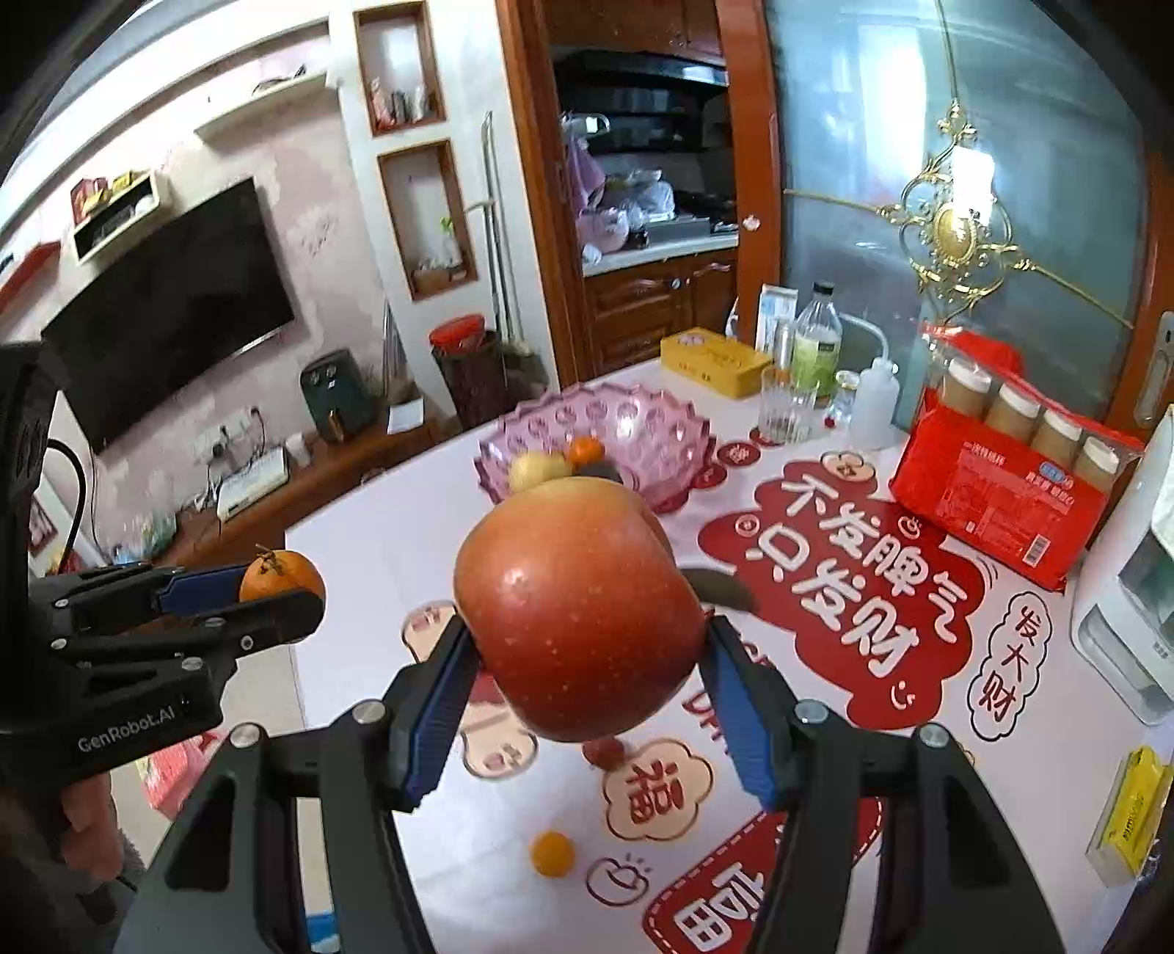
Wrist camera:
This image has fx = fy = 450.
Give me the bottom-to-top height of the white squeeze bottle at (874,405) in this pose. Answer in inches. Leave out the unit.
5
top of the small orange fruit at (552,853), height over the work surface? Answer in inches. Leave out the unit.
1
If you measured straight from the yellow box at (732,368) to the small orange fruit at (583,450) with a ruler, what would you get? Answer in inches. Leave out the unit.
11
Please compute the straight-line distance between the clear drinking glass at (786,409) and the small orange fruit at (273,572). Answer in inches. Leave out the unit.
24
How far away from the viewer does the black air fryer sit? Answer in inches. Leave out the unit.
54
